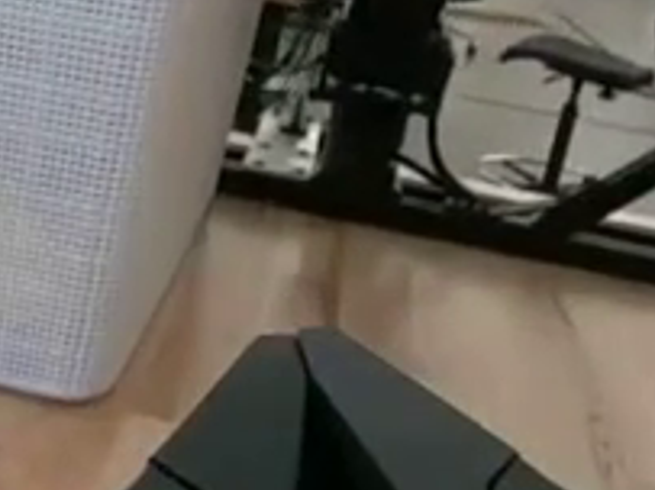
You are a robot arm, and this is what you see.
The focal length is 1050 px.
Depth to the spot at 501,253, please. Roughly is fine.
=> about 80 cm
the camera and the spot at 311,472 less than 20 cm apart?
=> yep
Going by depth from the camera, is the spot at 195,330 the nearer one relative to the spot at 598,195?
=> yep
Is distance camera to the spot at 143,436 smaller than 60 cm?
=> yep
The spot at 111,291 is how far from the camera? Roughly is fine.
=> about 45 cm
From the viewpoint of this shot, is the spot at 324,162 under 100 cm away?
=> yep
